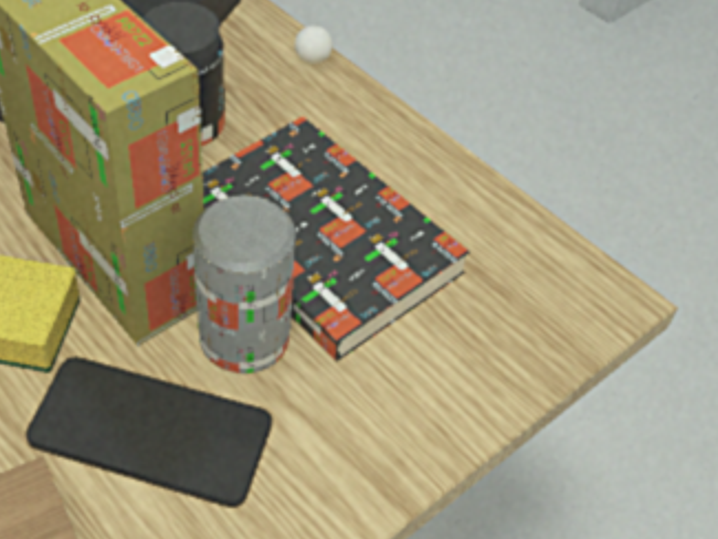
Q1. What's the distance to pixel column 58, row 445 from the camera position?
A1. ~689 millimeters

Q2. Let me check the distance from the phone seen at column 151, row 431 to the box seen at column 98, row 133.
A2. ~214 millimeters

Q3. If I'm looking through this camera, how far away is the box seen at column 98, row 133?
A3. ~604 millimeters

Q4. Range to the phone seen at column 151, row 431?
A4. ~702 millimeters

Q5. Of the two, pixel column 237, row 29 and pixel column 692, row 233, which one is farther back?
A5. pixel column 692, row 233

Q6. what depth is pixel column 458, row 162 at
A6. ~901 millimeters

